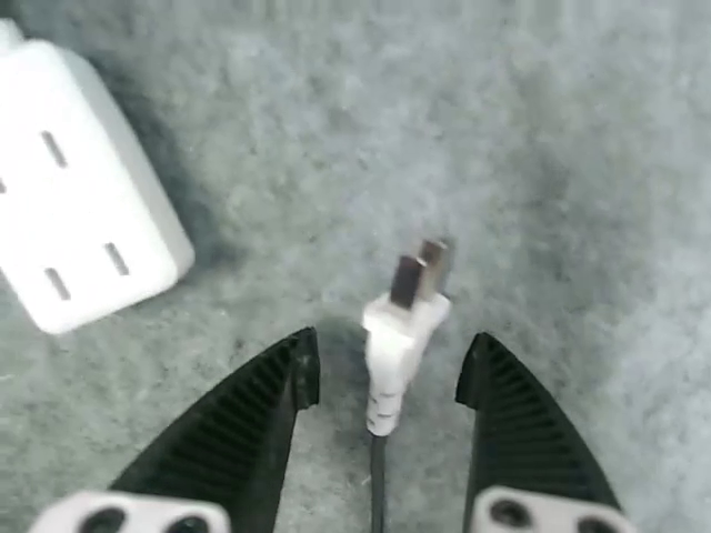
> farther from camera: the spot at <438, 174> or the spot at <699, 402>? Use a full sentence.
Checking the spot at <438, 174> against the spot at <699, 402>, the farther from the camera turns out to be the spot at <699, 402>.
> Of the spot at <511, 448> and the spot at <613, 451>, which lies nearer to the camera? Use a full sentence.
When the spot at <511, 448> and the spot at <613, 451> are compared by distance to the camera, the closer is the spot at <511, 448>.
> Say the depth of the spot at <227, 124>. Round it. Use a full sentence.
The photo places the spot at <227, 124> at a depth of 12 cm.
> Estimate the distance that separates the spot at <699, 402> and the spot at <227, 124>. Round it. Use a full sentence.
The actual distance between the spot at <699, 402> and the spot at <227, 124> is close to 17 cm.
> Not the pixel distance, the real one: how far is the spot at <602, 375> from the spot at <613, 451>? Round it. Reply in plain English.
Straight-line distance, the spot at <602, 375> to the spot at <613, 451>: 3 cm.
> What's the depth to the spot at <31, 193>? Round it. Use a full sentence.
The camera sees the spot at <31, 193> at a depth of 10 cm.
